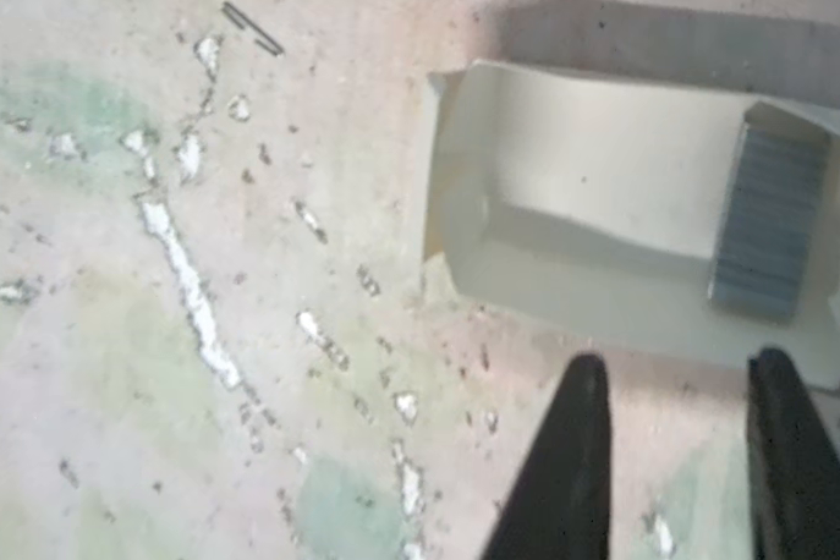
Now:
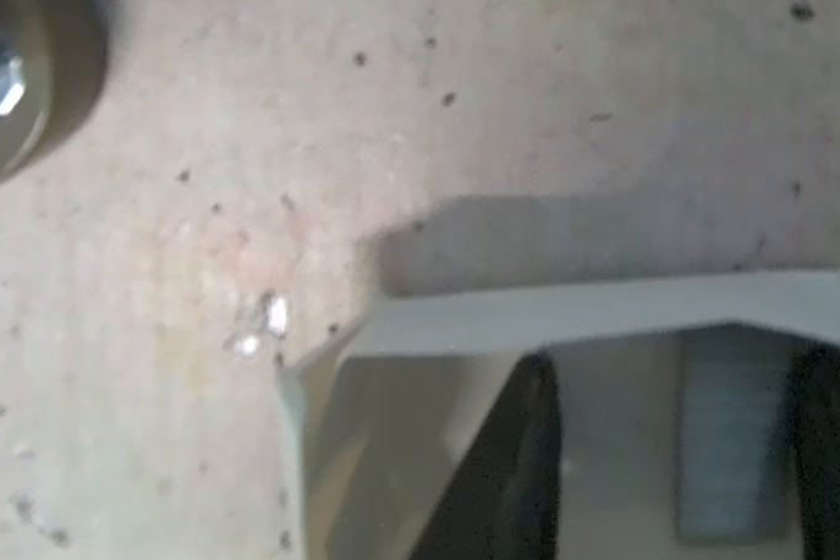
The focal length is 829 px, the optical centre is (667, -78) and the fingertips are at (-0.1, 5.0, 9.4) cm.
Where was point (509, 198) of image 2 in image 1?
[671, 10]
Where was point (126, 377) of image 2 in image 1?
[381, 115]
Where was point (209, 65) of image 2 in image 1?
out of view
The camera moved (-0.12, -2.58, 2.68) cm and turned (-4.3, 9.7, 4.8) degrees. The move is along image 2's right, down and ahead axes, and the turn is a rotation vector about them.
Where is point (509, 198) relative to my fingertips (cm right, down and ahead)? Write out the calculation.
Same point in image 1: (671, 10)
Lens distortion: small
With the camera's turn undone = (671, 10) rotated by (4.3, -9.7, -4.8) degrees = (535, -47)
Shift in y = -47 - 198 = -245 px
Pixels from centre = -47 - (-78) = 31 px
Depth = (focal length · move down - pixels from centre · move ahead) / shift = (829 · (-2.58) - 31 · 2.68) / (-245) = (-2138.82 - 83.08) / (-245) = -2221.9 / (-245) = 9.1 cm
Right of the camera ≈ -1.7 cm
Down from the camera ≈ 2.8 cm
From the fingertips = (right, down, depth) - fingertips = (-1.7, 2.8, 9.1) - (-0.1, 5.0, 9.4) = (-1.6, -2.2, -0.3) cm
Would closing now pinch that exact spot? no
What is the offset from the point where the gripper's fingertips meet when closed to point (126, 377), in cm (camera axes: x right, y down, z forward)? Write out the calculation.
Same point in image 1: (381, 115)
Lens distortion: small
With the camera's turn undone = (381, 115) rotated by (4.3, -9.7, -4.8) degrees = (235, 93)
Shift in y = 93 - 377 = -284 px
Pixels from centre = 93 - (-78) = 171 px
Depth = (focal length · move down - pixels from centre · move ahead) / shift = (829 · (-2.58) - 171 · 2.68) / (-284) = (-2138.82 - 458.28) / (-284) = -2597.1 / (-284) = 9.1 cm
Right of the camera ≈ -6.0 cm
Down from the camera ≈ 4.7 cm
From the fingertips = (right, down, depth) - fingertips = (-6.0, 4.7, 9.1) - (-0.1, 5.0, 9.4) = (-5.9, -0.3, -0.3) cm
Would closing now pinch that exact spot? no
